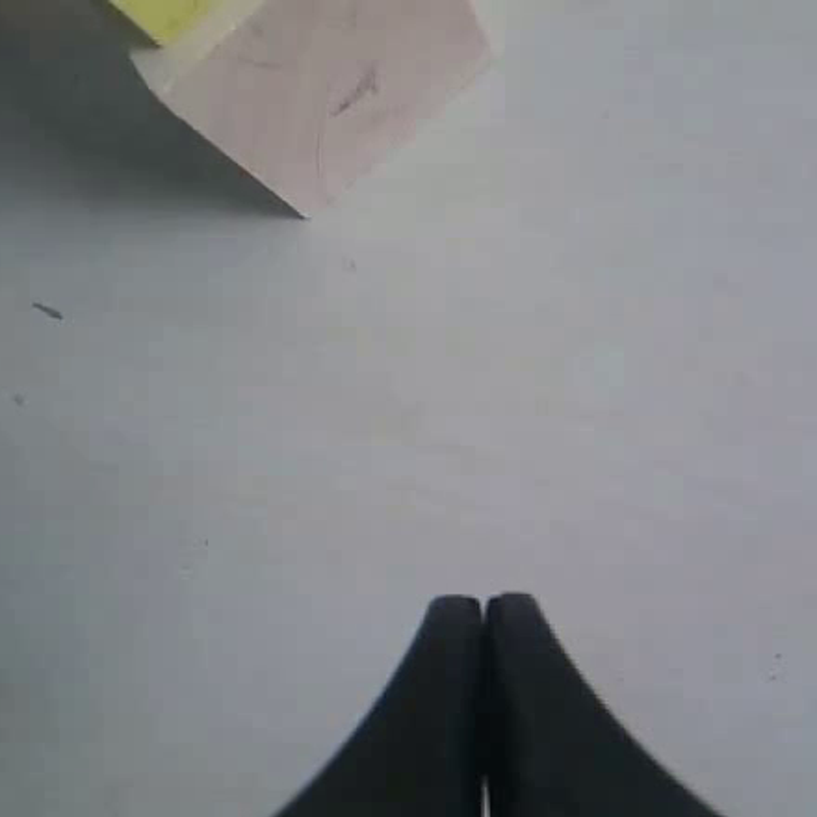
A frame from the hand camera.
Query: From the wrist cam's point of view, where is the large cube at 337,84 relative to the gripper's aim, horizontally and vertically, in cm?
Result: Left by 3.7 centimetres and up by 6.9 centimetres
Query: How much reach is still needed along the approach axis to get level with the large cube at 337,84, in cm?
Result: 16.8 centimetres
